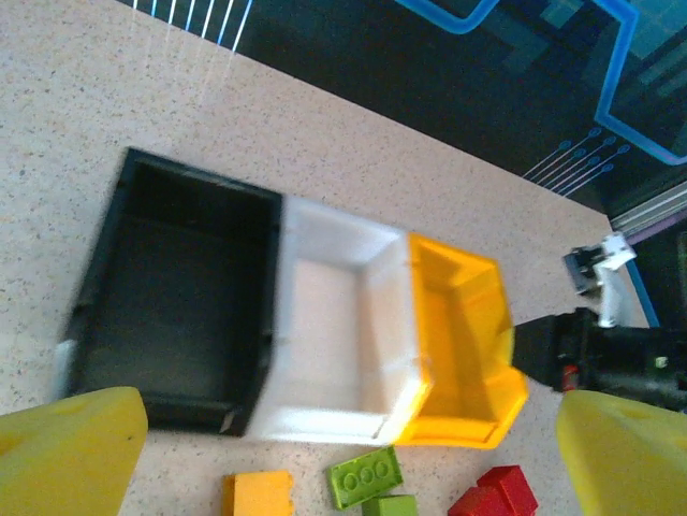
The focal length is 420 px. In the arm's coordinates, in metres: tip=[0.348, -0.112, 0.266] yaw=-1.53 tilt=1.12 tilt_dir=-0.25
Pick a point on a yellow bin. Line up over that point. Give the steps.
Yellow bin: pixel (456, 344)
Going straight down, the gripper lands at: (159, 480)
Offset right in the image: about 0.268 m
Offset up in the image: about 0.141 m
Image right, in the arm's axes = (cos(yaw), sin(yaw)) = (cos(-1.53), sin(-1.53)) = (0.041, -0.999)
Image up, in the arm's axes = (-sin(yaw), cos(yaw)) = (0.999, 0.041)
Move = offset right * image right + offset up * image up = 0.268 * (0.041, -0.999) + 0.141 * (0.999, 0.041) = (0.152, -0.262) m
New position = tip + move = (0.348, -0.112) + (0.152, -0.262) = (0.500, -0.374) m
Distance to move = sqrt(0.152^2 + (-0.262)^2) = 0.303 m
Already lined up (within 0.02 m)? 0.303 >= 0.02, so no
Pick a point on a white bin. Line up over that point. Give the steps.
White bin: pixel (334, 344)
Going straight down, the gripper lands at: (159, 480)
Offset right in the image: about 0.127 m
Offset up in the image: about 0.119 m
Image right, in the arm's axes = (cos(yaw), sin(yaw)) = (cos(-1.53), sin(-1.53)) = (0.041, -0.999)
Image up, in the arm's axes = (-sin(yaw), cos(yaw)) = (0.999, 0.041)
Move = offset right * image right + offset up * image up = 0.127 * (0.041, -0.999) + 0.119 * (0.999, 0.041) = (0.124, -0.122) m
New position = tip + move = (0.348, -0.112) + (0.124, -0.122) = (0.472, -0.234) m
Distance to move = sqrt(0.124^2 + (-0.122)^2) = 0.174 m
Already lined up (within 0.02 m)? 0.174 >= 0.02, so no
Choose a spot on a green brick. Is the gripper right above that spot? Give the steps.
Green brick: pixel (365, 475)
Going straight down, the gripper lands at: (159, 480)
Offset right in the image: about 0.158 m
Offset up in the image: about 0.011 m
Image right, in the arm's axes = (cos(yaw), sin(yaw)) = (cos(-1.53), sin(-1.53)) = (0.041, -0.999)
Image up, in the arm's axes = (-sin(yaw), cos(yaw)) = (0.999, 0.041)
Move = offset right * image right + offset up * image up = 0.158 * (0.041, -0.999) + 0.011 * (0.999, 0.041) = (0.017, -0.157) m
New position = tip + move = (0.348, -0.112) + (0.017, -0.157) = (0.365, -0.269) m
Distance to move = sqrt(0.017^2 + (-0.157)^2) = 0.158 m
Lined up (within 0.02 m)? 0.158 >= 0.02, so no
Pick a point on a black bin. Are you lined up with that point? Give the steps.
Black bin: pixel (173, 302)
Going straight down, the gripper lands at: (159, 480)
Offset right in the image: about -0.019 m, ignoring height (the point only appears right of the landing spot because of the viewpoint)
Offset up in the image: about 0.126 m
Image right, in the arm's axes = (cos(yaw), sin(yaw)) = (cos(-1.53), sin(-1.53)) = (0.041, -0.999)
Image up, in the arm's axes = (-sin(yaw), cos(yaw)) = (0.999, 0.041)
Move = offset right * image right + offset up * image up = -0.019 * (0.041, -0.999) + 0.126 * (0.999, 0.041) = (0.125, 0.024) m
New position = tip + move = (0.348, -0.112) + (0.125, 0.024) = (0.473, -0.088) m
Distance to move = sqrt(0.125^2 + 0.024^2) = 0.127 m
Lined up (within 0.02 m)? 0.127 >= 0.02, so no
